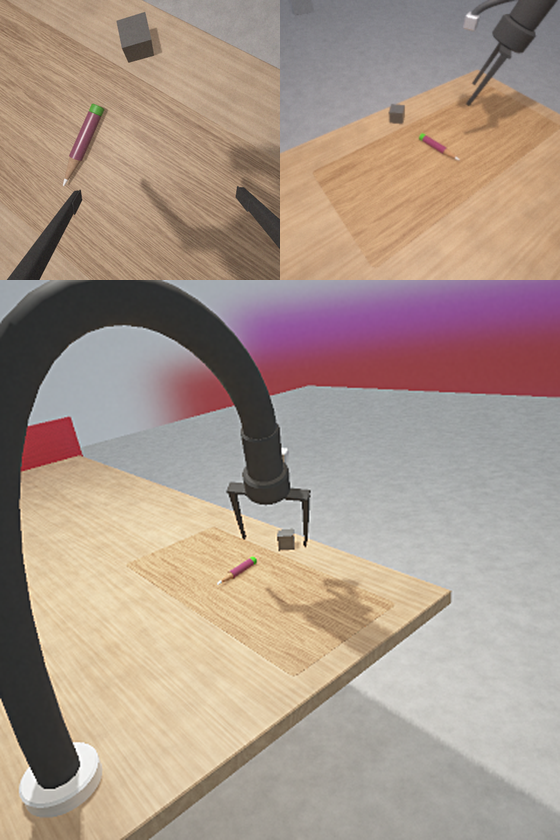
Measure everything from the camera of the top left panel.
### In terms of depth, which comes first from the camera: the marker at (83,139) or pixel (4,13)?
marker at (83,139)

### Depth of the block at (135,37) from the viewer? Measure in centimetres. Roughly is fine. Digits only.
21

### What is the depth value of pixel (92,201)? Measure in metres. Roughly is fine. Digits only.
0.24

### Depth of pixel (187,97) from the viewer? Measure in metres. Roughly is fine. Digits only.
0.23

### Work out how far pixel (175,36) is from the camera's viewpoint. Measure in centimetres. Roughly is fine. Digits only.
24

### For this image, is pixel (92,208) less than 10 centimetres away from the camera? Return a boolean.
false

